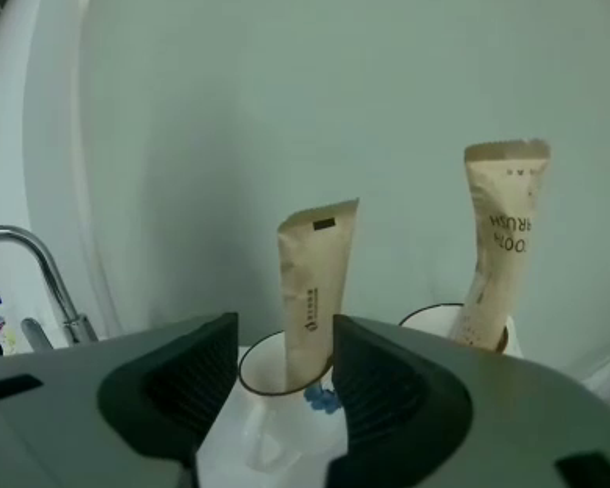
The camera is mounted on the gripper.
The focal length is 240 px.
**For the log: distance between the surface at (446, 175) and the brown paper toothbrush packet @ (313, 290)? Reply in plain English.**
It's about 11.7 inches.

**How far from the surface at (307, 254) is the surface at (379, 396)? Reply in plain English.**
Roughly 2.5 inches.

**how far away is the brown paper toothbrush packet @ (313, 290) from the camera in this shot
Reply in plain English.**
Around 4.8 inches.

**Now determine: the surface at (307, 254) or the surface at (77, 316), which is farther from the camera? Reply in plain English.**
It would be the surface at (77, 316).

